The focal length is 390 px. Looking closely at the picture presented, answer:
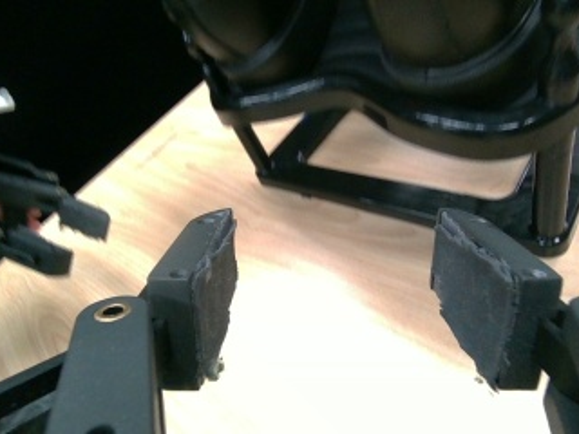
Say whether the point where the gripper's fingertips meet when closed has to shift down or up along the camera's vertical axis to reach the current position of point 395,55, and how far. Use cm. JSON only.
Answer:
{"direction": "up", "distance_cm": 8.3}

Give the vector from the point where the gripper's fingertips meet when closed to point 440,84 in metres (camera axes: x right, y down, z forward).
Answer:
(0.056, -0.067, 0.065)

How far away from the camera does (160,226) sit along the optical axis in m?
0.421

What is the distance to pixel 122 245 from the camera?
1.406ft

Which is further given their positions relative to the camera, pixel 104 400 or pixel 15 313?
pixel 15 313

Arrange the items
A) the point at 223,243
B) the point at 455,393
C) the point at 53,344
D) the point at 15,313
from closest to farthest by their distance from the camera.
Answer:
the point at 223,243
the point at 455,393
the point at 53,344
the point at 15,313

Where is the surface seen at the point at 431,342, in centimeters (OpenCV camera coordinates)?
(8.3, 7.3, 22.6)

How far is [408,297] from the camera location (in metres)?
0.251

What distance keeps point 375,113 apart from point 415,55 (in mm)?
55

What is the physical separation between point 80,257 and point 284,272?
10.59 inches

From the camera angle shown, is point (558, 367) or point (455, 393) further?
point (455, 393)

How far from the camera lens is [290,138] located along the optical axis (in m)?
0.406

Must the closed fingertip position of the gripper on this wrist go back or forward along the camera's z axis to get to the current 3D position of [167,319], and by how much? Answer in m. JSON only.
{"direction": "back", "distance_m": 0.041}

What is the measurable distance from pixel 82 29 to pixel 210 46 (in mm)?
878

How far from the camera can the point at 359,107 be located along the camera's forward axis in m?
0.240

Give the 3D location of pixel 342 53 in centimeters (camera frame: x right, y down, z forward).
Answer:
(3.6, -11.0, 26.2)

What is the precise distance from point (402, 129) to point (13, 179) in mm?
289

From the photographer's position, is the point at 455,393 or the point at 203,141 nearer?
the point at 455,393

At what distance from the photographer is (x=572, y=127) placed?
16.9cm

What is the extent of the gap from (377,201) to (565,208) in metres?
0.125

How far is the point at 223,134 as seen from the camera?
0.502m

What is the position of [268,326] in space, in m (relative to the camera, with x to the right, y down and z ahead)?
(-0.015, 0.078, 0.281)

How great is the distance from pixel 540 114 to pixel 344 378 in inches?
6.85

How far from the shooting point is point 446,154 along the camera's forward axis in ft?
0.633

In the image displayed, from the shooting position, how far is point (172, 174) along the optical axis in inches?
19.14

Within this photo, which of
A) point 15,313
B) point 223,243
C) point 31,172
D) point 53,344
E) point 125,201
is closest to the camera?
point 223,243

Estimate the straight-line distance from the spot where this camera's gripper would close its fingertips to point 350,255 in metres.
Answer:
0.185
